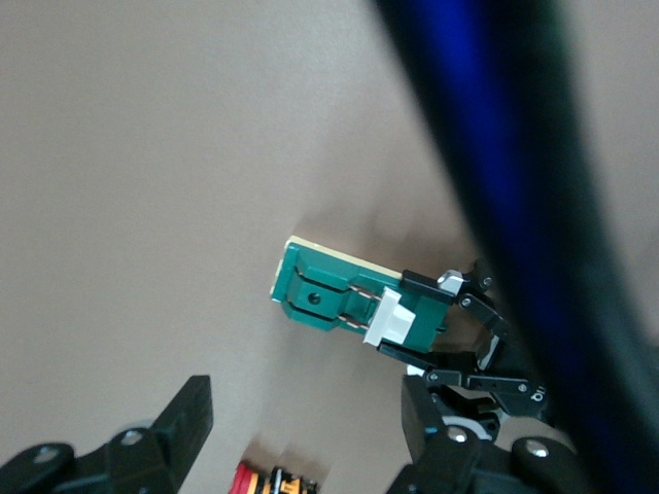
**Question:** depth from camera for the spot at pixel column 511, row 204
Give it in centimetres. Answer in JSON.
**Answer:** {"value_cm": 27.5}

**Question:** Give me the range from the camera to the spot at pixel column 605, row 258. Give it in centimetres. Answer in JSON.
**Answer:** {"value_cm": 28.1}

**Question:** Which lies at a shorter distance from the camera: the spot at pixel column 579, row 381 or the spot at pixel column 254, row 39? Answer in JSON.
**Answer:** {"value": "spot at pixel column 254, row 39"}

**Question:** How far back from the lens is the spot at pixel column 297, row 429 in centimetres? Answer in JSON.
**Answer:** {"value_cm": 34.0}

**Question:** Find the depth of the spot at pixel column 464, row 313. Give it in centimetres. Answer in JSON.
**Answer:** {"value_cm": 30.1}

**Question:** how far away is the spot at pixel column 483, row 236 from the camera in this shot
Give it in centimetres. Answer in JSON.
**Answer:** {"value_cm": 28.3}

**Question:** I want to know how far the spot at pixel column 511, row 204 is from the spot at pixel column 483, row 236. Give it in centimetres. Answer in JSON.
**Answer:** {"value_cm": 2.8}

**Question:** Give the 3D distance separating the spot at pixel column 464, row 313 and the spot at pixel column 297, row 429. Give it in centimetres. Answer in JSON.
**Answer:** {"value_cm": 17.3}

